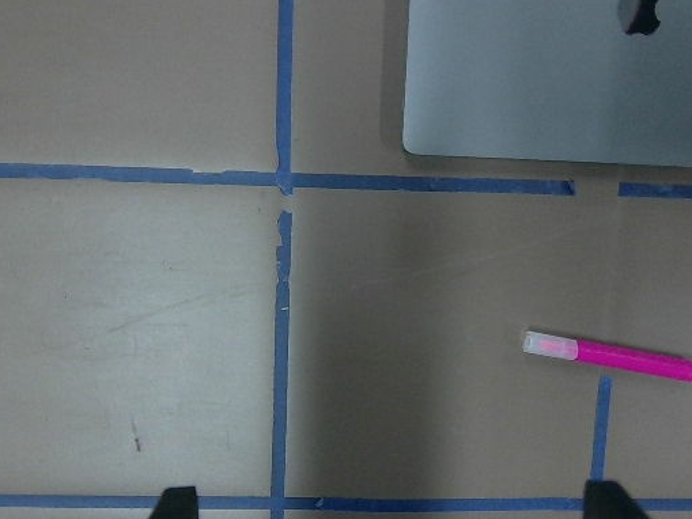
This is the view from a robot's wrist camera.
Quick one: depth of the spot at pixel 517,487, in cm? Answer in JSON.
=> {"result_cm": 47.9}
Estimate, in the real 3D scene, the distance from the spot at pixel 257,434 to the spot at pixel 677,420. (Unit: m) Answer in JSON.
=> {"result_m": 0.318}
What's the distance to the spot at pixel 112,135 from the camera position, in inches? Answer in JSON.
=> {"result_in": 17.0}
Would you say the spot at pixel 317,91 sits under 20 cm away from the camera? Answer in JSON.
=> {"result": false}
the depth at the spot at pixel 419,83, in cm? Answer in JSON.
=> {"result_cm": 42.8}
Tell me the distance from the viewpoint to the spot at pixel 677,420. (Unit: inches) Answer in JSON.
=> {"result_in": 18.8}
